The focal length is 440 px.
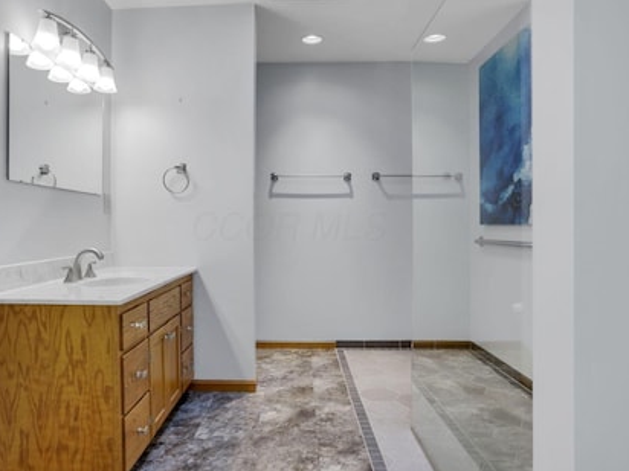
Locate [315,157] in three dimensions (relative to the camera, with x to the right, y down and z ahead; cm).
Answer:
(0, -65, 363)

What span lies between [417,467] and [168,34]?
108 inches

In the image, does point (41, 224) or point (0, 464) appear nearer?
point (0, 464)

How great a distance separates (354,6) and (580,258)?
8.17 feet

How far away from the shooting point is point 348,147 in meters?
3.66

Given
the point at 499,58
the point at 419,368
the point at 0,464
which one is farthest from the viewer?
the point at 419,368

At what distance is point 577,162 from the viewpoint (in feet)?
2.33

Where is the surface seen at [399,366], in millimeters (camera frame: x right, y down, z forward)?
(613, 962, 3277)

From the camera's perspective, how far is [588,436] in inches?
28.8

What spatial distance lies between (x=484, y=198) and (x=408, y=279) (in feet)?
5.69

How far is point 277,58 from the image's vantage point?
3.54m

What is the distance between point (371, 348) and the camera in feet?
12.1

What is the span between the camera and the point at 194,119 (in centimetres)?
267

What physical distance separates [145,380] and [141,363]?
0.34ft

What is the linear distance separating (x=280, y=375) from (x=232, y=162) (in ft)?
4.88

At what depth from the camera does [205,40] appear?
105 inches

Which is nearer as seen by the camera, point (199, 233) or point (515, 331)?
point (515, 331)

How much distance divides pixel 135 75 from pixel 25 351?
1.81 m

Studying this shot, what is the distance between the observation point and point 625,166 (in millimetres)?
702

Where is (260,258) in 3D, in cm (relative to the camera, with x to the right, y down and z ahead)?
(-46, 19, 364)

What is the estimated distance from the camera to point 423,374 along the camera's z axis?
7.55 feet

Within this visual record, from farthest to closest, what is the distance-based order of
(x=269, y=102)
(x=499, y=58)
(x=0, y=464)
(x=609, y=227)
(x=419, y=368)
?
1. (x=269, y=102)
2. (x=419, y=368)
3. (x=499, y=58)
4. (x=0, y=464)
5. (x=609, y=227)

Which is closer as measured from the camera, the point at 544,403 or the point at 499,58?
the point at 544,403
